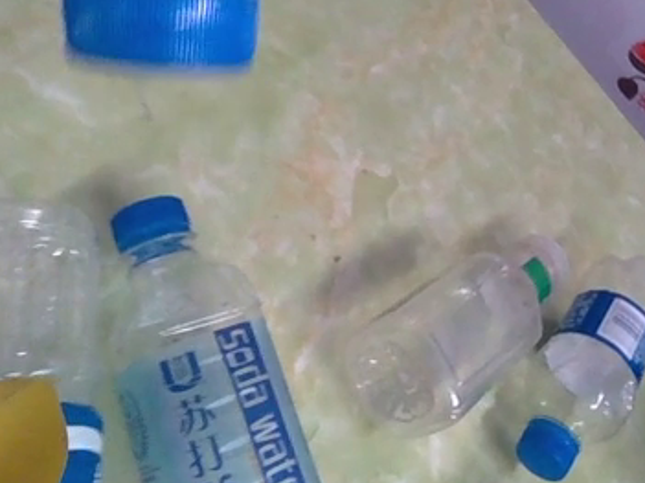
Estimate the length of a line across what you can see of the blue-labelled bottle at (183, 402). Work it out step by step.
Physical span ≈ 6.2 cm
Edge pixels: (125, 422), (282, 370)
Apparent span = √((282 − 125)² + (422 − 370)²) = 165 px
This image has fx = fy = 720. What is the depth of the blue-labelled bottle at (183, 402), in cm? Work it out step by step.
Distance = focal length × physical span / apparent span = 720 × 6.2 / 165 = 27.1 cm
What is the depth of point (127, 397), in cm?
27.7
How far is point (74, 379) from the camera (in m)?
0.247
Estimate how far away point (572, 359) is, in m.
0.423
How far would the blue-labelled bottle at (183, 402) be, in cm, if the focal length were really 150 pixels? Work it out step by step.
Distance = focal length × physical span / apparent span = 150 × 6.2 / 165 = 5.6 cm
